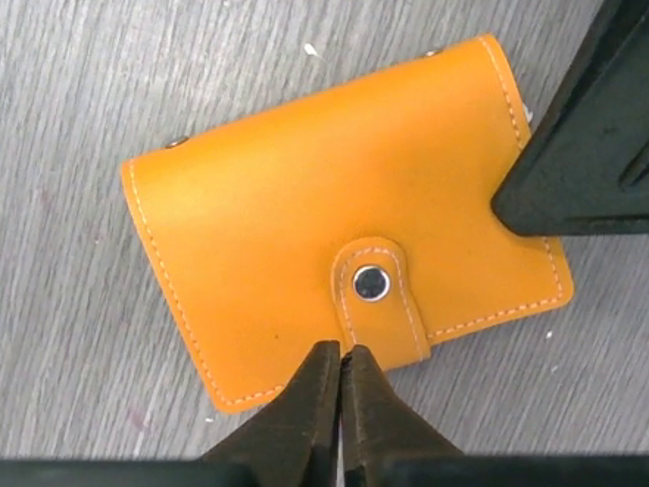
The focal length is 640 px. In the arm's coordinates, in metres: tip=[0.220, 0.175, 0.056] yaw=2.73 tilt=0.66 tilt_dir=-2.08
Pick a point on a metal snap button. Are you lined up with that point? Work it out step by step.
Metal snap button: at (371, 283)
Going straight down, the gripper lands at: (332, 332)
Error right in the picture: about 0.010 m
Error up in the picture: about 0.014 m
Picture right, in the arm's axes = (cos(yaw), sin(yaw)) = (cos(2.73), sin(2.73)) = (-0.916, 0.400)
Picture up, in the arm's axes = (-sin(yaw), cos(yaw)) = (-0.400, -0.916)
Move = error right * picture right + error up * picture up = 0.010 * (-0.916, 0.400) + 0.014 * (-0.400, -0.916) = (-0.015, -0.009) m
Target = tip + move = (0.220, 0.175) + (-0.015, -0.009) = (0.205, 0.166) m
Length of the move = sqrt((-0.015)^2 + (-0.009)^2) = 0.017 m
Lined up (within 0.02 m)? 0.017 < 0.02, so yes
